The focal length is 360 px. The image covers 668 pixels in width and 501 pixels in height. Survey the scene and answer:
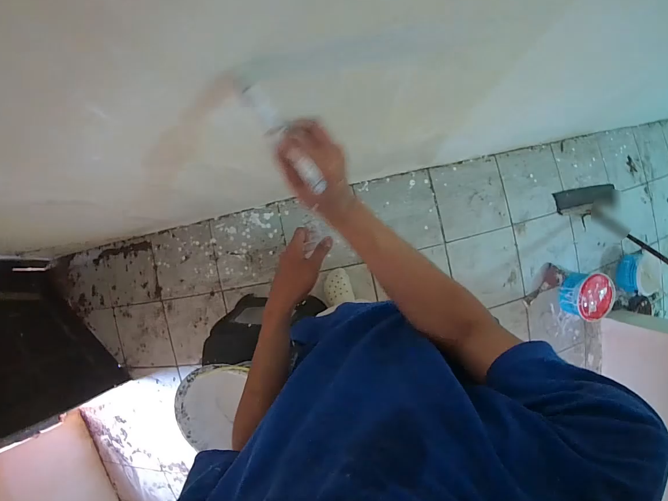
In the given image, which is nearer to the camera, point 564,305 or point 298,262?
point 298,262

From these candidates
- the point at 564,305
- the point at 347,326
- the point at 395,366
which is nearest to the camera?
the point at 395,366

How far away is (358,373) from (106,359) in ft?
5.06

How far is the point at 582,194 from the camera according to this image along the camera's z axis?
1.32 m

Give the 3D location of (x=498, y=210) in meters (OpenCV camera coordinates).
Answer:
(0.679, -0.148, 1.342)

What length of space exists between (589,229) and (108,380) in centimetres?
236.9

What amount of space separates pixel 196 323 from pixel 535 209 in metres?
1.52

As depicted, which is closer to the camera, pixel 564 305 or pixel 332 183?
pixel 332 183

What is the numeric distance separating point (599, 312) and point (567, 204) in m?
0.50

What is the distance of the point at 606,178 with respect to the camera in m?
1.32

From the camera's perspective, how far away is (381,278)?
0.42 metres

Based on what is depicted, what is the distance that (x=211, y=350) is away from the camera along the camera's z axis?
989mm

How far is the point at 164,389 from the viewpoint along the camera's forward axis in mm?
1412

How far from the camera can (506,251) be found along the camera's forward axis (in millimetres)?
1340

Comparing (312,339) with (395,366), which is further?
(312,339)

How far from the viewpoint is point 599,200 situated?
131.1cm

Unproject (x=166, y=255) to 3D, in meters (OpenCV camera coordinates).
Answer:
(-0.727, 0.035, 1.423)

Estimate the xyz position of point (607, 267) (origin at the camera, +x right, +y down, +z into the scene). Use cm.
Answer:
(127.3, 12.3, 128.6)

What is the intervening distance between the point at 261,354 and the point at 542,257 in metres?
1.32

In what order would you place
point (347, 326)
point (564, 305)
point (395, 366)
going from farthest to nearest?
point (564, 305) → point (347, 326) → point (395, 366)

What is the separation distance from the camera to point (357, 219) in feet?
1.35

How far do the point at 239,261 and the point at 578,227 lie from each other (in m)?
1.48

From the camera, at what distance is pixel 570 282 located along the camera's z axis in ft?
4.26
